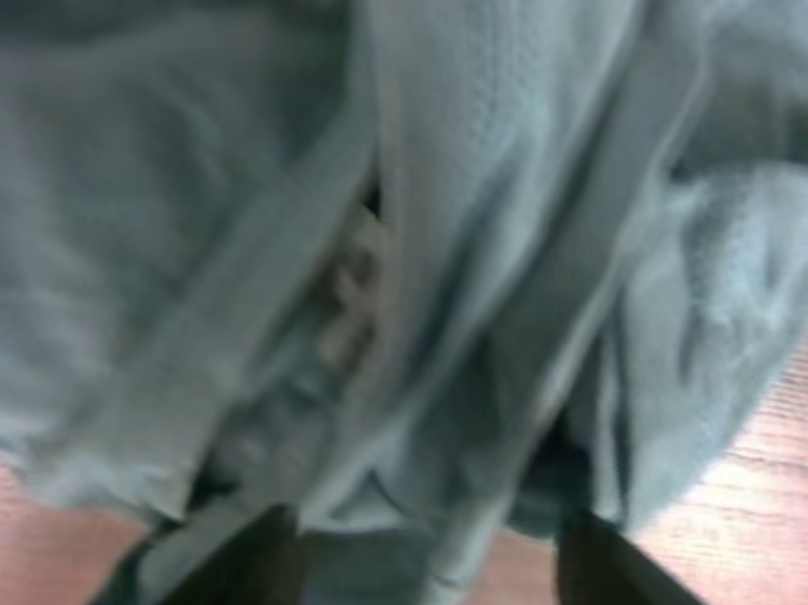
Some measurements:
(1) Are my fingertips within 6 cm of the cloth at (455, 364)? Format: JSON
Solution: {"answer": true}
